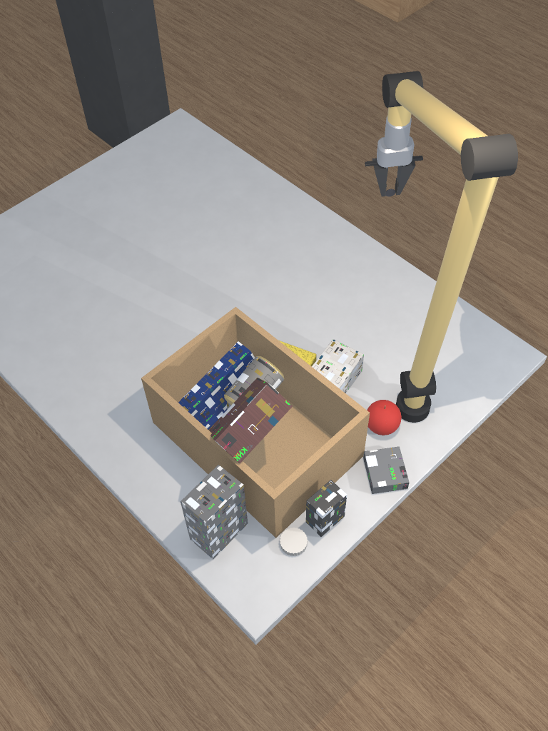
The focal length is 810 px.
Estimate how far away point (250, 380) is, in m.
1.612
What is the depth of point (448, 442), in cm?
172.3
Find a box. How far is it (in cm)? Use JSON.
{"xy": [216, 386], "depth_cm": 162.4}
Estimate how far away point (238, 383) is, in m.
1.618
